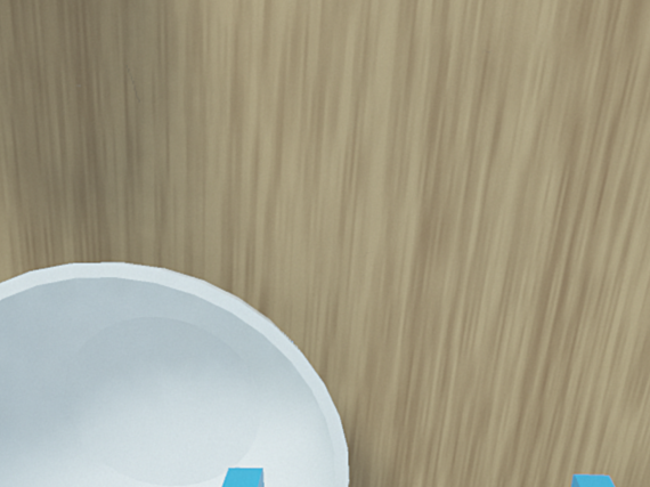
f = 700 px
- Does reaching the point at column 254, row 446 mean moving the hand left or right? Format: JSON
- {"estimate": "left"}
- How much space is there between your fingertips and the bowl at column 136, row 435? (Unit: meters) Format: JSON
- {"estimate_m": 0.084}
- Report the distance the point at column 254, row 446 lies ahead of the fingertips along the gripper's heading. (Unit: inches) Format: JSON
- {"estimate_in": 1.5}
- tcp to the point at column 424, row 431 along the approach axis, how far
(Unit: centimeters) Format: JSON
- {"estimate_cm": 4.4}
